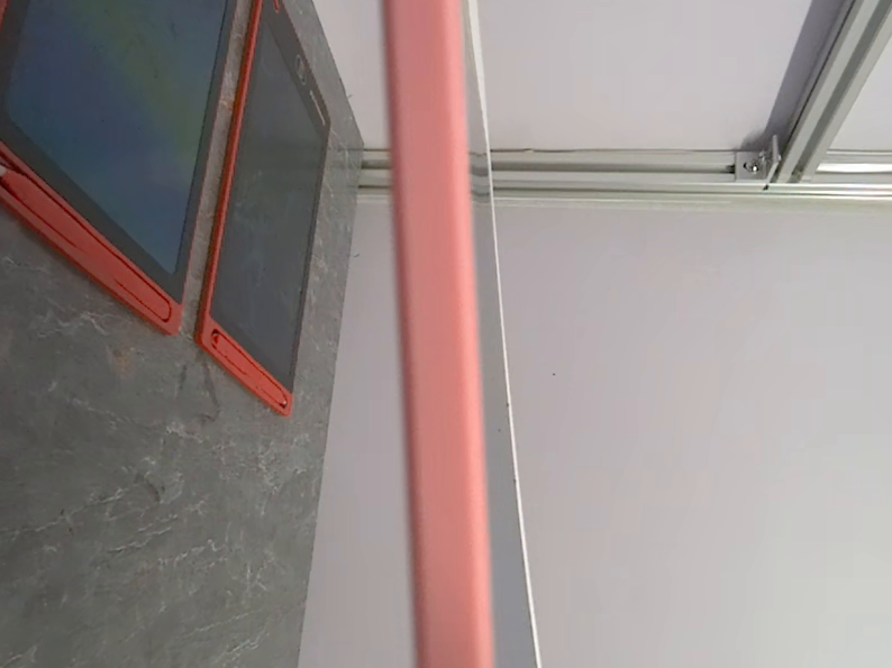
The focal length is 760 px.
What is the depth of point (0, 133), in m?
0.245
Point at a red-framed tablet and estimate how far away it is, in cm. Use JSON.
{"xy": [83, 133], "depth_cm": 28.8}
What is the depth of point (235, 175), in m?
0.424
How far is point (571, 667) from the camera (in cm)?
64.1
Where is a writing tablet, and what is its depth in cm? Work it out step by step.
Location: (278, 128)
Edge pixels: (243, 383), (292, 26)
Span in the image = √((292 − 243)² + (383 − 26)²) = 360 px
Actual span ≈ 22.5 cm
Depth = focal length × actual span ÷ span in the image = 760 × 22.5 ÷ 360 = 47.5 cm
